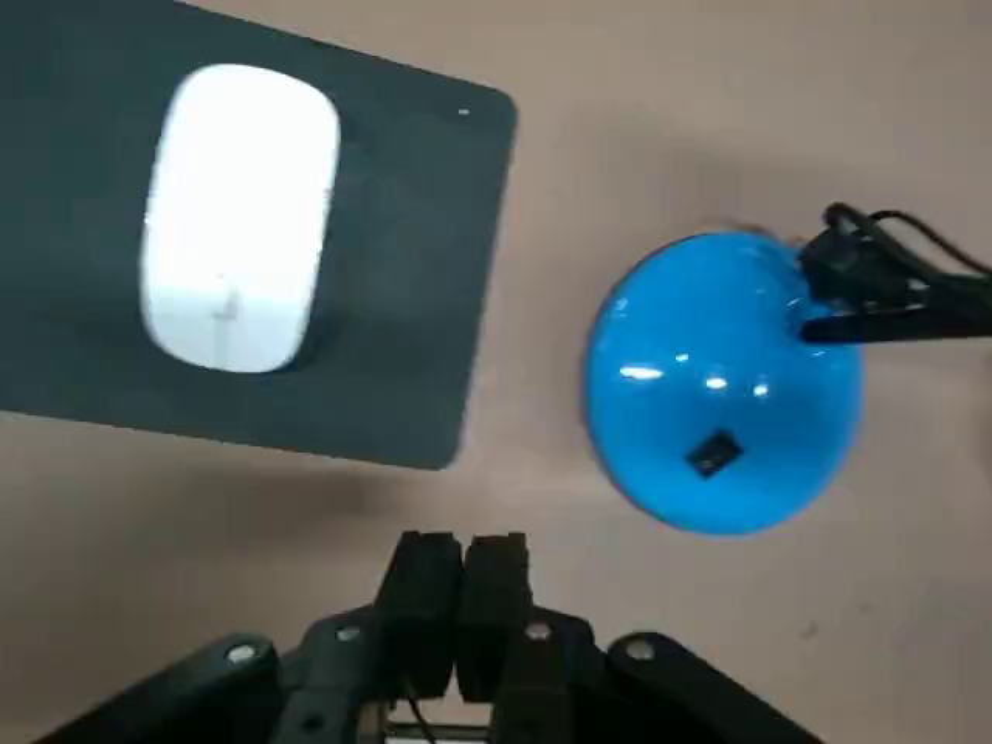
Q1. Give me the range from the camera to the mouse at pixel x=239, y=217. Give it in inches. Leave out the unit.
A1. 8.5

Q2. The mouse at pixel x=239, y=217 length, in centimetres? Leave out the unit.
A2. 11.3

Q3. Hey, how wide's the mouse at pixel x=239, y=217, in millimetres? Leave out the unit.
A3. 62

